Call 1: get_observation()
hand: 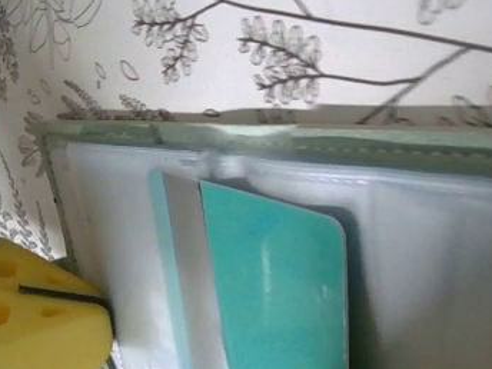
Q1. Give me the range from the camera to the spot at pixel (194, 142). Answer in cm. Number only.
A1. 11.4

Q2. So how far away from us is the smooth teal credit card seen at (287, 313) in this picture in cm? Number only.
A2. 9.4

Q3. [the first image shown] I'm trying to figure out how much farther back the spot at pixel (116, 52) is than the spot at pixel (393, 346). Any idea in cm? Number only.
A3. 5.4

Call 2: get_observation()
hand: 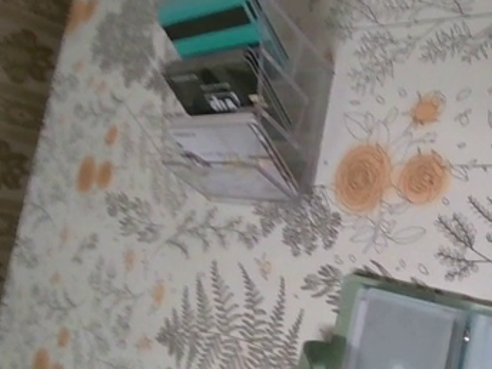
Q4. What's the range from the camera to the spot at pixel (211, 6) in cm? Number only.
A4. 34.6

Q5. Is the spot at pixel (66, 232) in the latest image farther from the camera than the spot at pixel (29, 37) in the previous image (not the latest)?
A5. yes

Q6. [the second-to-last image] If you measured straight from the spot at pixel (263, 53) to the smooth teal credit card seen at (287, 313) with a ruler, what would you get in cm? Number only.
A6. 4.4

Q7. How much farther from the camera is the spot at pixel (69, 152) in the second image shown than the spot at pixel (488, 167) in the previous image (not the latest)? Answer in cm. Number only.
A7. 57.9

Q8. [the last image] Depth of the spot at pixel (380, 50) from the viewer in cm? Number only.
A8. 33.2

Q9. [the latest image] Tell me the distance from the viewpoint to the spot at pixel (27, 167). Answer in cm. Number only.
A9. 77.6

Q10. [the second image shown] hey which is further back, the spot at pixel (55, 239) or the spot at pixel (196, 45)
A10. spot at pixel (55, 239)

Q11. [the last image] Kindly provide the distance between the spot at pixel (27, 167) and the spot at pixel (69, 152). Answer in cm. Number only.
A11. 16.0

